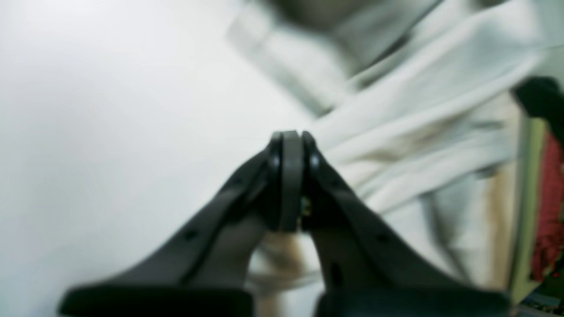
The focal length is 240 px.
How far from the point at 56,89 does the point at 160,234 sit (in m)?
0.067

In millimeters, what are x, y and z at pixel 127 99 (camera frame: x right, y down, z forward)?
(-65, -25, 97)

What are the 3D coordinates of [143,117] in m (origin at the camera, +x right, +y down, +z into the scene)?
(-0.060, -0.018, 0.100)

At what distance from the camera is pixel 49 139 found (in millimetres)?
84

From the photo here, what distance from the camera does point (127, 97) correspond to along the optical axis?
0.097 meters

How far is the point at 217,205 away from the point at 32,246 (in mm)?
71

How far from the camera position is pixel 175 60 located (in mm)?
107

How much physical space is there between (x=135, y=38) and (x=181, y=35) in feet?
0.063

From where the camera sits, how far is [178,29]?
10.9cm

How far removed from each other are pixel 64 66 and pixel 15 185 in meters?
0.045

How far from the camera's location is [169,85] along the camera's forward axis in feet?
0.347

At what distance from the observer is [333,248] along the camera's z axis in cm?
8.0

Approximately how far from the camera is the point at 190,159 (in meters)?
0.113

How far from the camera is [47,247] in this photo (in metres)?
0.085

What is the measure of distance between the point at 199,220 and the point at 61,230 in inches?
2.49

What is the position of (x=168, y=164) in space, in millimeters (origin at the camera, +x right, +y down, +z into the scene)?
(-53, 1, 106)

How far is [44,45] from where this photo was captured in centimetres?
8.2
